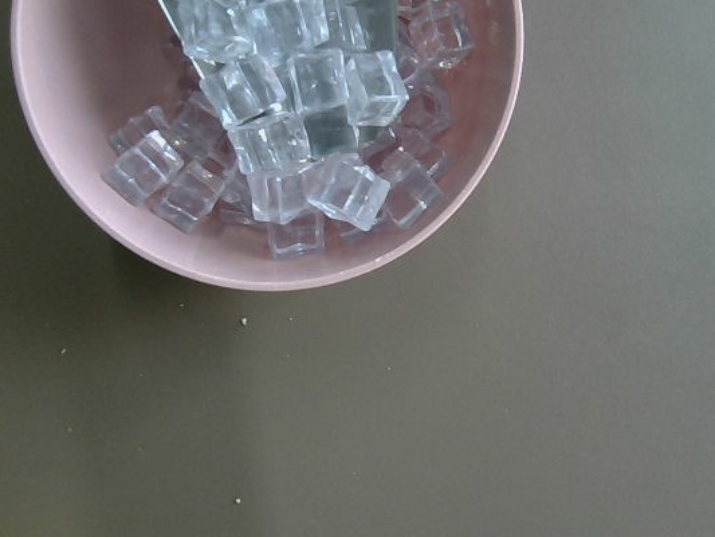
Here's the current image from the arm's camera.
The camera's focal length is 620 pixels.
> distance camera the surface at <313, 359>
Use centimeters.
34.7 centimeters
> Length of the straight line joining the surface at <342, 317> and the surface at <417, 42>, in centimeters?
15.0 centimeters
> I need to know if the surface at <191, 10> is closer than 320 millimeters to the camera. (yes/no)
yes
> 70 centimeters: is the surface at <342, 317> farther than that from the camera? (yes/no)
no
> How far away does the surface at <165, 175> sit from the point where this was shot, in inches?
10.9 inches
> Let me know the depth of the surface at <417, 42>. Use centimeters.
28.9 centimeters
